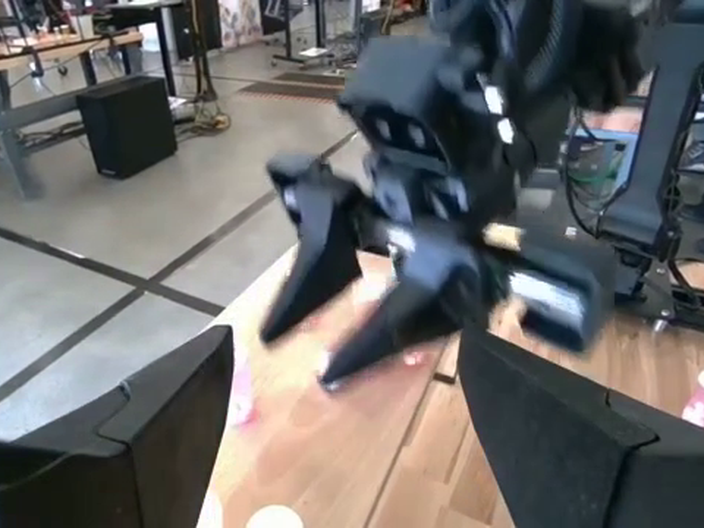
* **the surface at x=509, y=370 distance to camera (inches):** 3.5
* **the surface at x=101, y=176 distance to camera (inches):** 126.0
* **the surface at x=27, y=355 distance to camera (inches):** 68.2
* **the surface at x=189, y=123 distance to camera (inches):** 161.6
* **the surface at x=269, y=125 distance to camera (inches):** 164.2
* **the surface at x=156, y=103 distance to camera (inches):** 128.7
